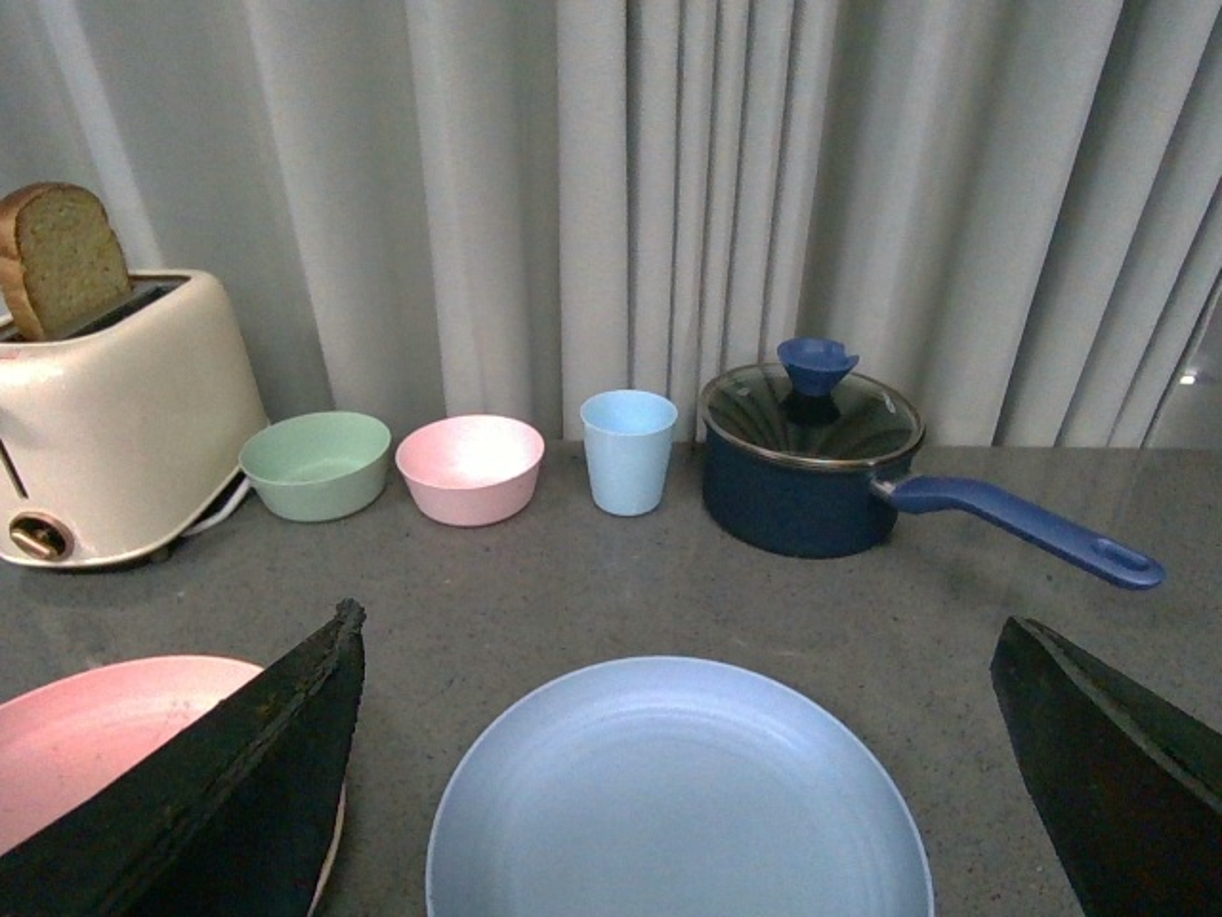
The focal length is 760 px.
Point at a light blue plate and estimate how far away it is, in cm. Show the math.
Pixel: (678, 803)
Endpoints: (447, 786), (894, 786)
Apparent size = 894 - 447 = 447 px
Actual size ~ 21.4 cm
Distance = focal length * actual size / apparent size = 760 * 21.4 / 447 = 36.4 cm
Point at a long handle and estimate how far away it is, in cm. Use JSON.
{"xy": [1032, 526], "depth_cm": 44.5}
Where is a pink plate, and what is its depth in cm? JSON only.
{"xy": [98, 734], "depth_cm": 39.9}
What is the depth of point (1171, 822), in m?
0.072
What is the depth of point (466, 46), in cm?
53.3
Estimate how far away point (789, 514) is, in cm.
54.5
